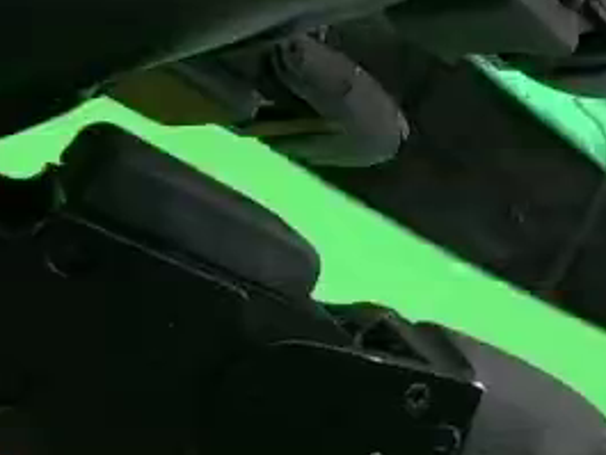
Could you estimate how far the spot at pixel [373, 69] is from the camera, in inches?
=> 37.5 inches
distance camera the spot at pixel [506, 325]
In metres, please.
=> 0.527 metres
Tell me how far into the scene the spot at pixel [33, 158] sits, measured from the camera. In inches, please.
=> 17.1 inches
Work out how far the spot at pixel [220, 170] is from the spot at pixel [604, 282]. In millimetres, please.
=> 548 millimetres
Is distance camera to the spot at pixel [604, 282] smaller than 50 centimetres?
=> No
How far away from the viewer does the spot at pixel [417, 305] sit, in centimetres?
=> 49.2 centimetres
